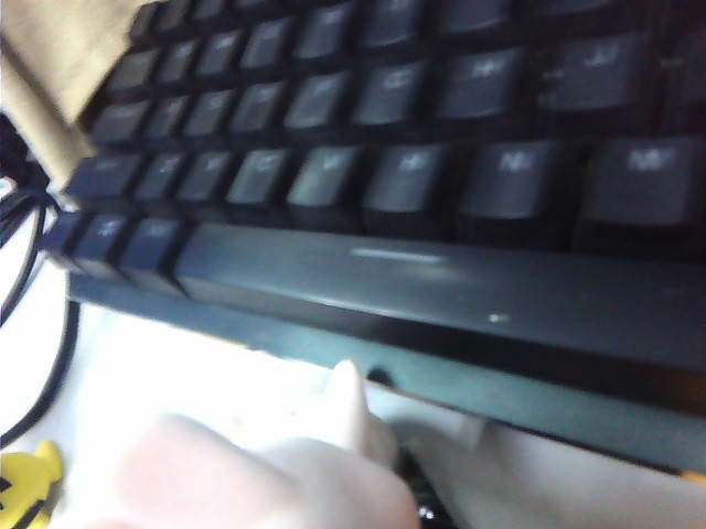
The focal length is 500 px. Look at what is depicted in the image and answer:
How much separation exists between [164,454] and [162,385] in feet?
0.32

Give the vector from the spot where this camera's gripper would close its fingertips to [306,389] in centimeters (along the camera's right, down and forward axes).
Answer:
(-0.5, -0.5, 3.1)

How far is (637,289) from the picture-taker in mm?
66

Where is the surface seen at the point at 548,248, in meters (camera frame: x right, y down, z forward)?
(0.029, -0.002, 0.078)

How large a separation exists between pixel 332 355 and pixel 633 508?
0.198 feet

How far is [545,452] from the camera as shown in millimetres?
97

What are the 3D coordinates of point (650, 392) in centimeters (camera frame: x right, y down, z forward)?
(3.9, 1.8, 6.8)

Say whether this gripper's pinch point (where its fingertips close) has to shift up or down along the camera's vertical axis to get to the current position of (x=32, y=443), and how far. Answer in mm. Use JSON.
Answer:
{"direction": "down", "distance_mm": 23}

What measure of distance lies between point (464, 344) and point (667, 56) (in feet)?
0.18

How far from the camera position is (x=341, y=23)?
0.12 metres

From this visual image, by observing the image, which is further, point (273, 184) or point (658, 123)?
point (273, 184)

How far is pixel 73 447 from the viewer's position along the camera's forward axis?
15.8 cm

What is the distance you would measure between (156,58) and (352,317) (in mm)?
122

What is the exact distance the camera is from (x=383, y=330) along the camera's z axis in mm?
90

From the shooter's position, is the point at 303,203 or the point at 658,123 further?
the point at 303,203

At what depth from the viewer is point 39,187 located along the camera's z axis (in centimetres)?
22.8

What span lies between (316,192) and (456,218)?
0.03 m

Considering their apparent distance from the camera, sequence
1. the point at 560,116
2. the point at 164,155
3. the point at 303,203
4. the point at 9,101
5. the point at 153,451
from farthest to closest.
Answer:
the point at 9,101, the point at 164,155, the point at 303,203, the point at 560,116, the point at 153,451

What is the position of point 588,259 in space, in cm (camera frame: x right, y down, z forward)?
(3.2, 0.0, 7.0)

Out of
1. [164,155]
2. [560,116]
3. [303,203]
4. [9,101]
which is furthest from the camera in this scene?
[9,101]

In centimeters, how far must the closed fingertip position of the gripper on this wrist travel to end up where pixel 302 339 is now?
2.5

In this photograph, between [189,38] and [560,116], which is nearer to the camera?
[560,116]

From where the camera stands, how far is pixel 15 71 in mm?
175

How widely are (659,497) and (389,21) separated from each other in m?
0.10

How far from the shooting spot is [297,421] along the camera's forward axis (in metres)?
0.09

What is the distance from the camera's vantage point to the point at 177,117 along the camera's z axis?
0.471ft

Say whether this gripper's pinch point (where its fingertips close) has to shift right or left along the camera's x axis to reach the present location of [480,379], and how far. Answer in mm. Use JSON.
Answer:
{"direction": "right", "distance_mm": 30}
